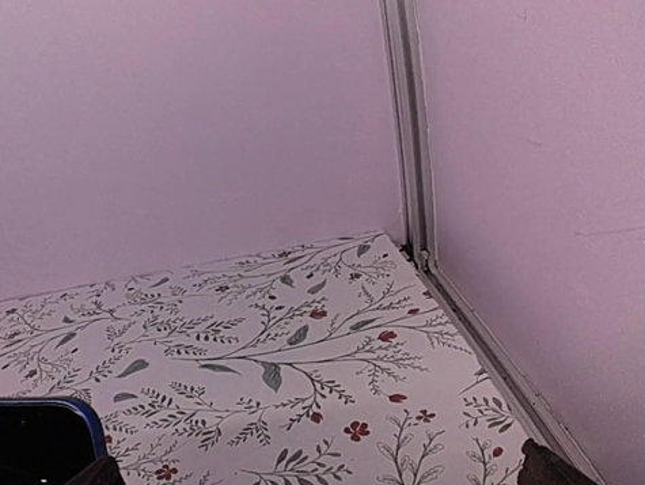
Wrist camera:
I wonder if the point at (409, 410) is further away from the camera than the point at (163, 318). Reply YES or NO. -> NO
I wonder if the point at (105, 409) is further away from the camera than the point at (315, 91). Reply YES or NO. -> NO
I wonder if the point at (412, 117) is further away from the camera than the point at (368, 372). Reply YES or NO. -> YES
